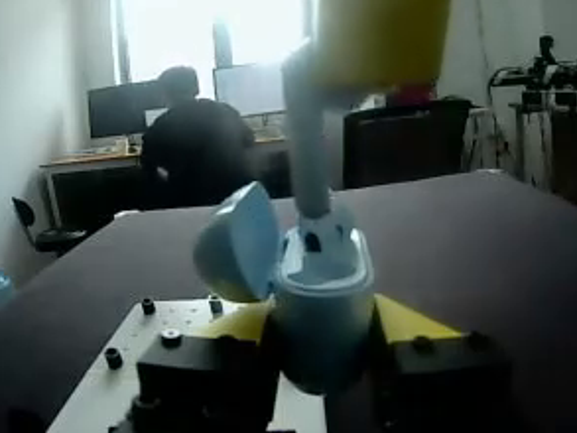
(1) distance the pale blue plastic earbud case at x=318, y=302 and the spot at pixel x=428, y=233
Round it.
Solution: approx 0.4 meters
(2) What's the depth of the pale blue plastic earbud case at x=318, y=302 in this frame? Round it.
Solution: The camera is 0.1 meters from the pale blue plastic earbud case at x=318, y=302.
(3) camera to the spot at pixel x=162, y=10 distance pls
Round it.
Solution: 2.6 meters from the camera.
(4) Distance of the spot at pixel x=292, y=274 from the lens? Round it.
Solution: Its depth is about 0.1 meters.
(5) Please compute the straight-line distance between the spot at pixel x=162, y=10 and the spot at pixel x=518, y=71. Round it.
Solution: The distance is about 2.4 meters.
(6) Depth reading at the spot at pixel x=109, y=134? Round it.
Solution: I'd say 2.5 meters.
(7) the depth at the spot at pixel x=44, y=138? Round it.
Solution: That's 2.3 meters.
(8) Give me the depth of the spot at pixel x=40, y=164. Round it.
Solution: 2.2 meters, roughly.
